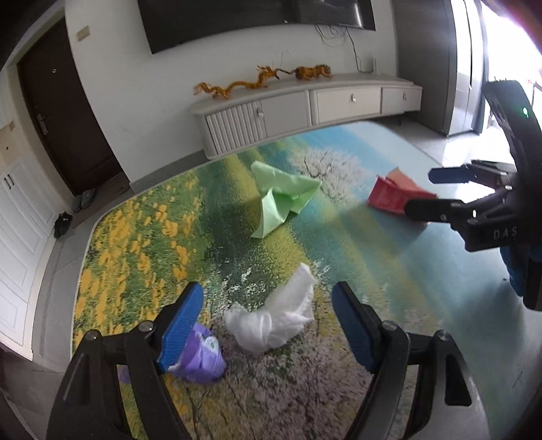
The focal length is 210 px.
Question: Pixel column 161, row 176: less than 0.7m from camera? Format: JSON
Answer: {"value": false}

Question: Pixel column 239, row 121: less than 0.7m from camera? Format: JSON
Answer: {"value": false}

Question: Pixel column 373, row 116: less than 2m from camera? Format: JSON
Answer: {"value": true}

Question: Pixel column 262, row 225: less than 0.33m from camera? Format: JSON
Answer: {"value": true}

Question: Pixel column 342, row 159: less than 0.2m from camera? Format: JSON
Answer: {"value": false}

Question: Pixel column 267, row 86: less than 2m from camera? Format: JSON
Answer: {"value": true}

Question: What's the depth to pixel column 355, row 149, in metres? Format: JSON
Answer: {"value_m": 0.28}

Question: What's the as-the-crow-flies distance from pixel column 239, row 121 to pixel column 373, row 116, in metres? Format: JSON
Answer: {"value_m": 0.98}

